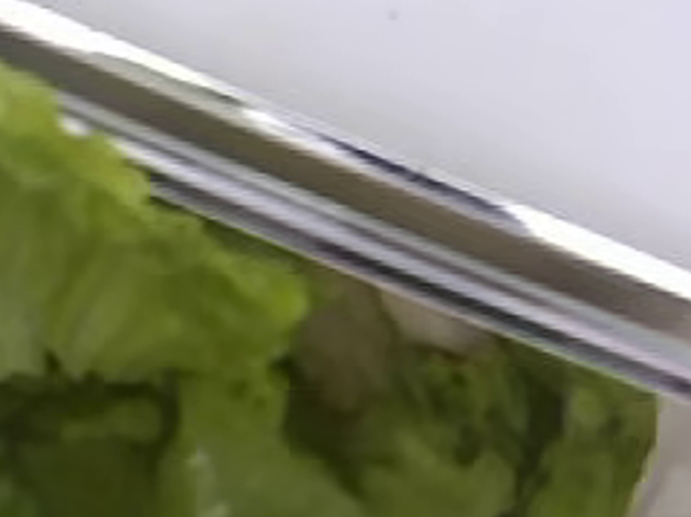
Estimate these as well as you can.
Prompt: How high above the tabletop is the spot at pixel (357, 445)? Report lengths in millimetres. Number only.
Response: 39

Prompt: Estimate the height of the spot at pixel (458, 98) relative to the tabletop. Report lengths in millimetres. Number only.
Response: 0

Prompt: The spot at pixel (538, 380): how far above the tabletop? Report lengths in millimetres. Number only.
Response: 16

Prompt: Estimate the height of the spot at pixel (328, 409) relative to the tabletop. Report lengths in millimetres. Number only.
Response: 37

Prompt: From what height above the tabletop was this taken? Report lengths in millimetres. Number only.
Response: 168

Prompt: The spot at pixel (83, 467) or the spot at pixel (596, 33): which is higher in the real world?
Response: spot at pixel (83, 467)

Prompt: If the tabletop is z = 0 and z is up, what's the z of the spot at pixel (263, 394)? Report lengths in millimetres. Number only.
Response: 45

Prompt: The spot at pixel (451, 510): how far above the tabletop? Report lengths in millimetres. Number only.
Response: 39

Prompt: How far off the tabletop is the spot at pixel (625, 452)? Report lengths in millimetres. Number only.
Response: 18

